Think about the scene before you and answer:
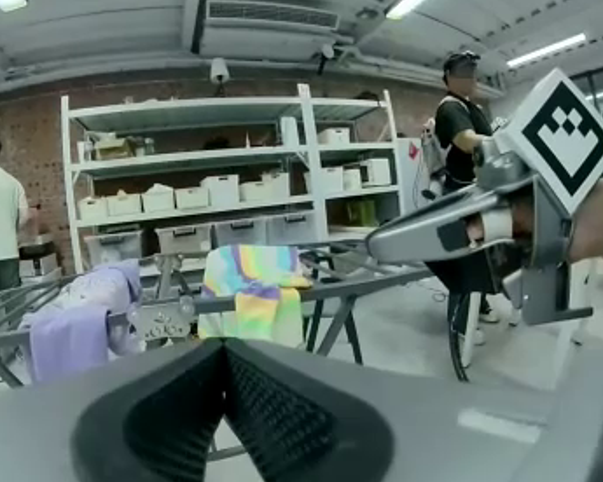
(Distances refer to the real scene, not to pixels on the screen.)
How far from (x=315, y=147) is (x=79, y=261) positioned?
6.881ft

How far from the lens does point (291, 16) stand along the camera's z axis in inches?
74.28

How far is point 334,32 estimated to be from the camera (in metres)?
2.321

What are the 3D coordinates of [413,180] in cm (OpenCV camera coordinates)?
(121.6, -61.4, 283.7)

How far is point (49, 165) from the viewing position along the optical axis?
1658mm

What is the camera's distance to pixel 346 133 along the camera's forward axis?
2.384 metres

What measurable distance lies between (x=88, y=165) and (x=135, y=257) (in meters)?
0.784

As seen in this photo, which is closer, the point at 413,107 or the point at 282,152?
the point at 282,152

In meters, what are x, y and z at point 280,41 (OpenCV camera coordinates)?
(-0.092, -1.945, 2.179)

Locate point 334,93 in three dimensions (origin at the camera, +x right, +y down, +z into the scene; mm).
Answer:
(478, -1751, 2973)

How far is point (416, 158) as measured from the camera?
2.845 metres

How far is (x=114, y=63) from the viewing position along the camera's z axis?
5.647 feet

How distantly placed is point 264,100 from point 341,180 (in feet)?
3.185

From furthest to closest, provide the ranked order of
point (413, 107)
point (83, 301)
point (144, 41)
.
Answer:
point (413, 107) → point (144, 41) → point (83, 301)

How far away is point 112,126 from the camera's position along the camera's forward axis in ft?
5.707

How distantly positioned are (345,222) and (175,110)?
2171 mm

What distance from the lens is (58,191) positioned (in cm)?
173.8

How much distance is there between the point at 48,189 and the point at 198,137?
1602mm

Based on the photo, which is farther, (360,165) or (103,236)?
(360,165)

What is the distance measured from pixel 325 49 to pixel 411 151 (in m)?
1.374

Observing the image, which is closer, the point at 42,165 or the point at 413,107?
the point at 42,165

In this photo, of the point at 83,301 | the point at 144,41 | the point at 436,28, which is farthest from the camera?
the point at 436,28

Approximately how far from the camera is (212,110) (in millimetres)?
1930
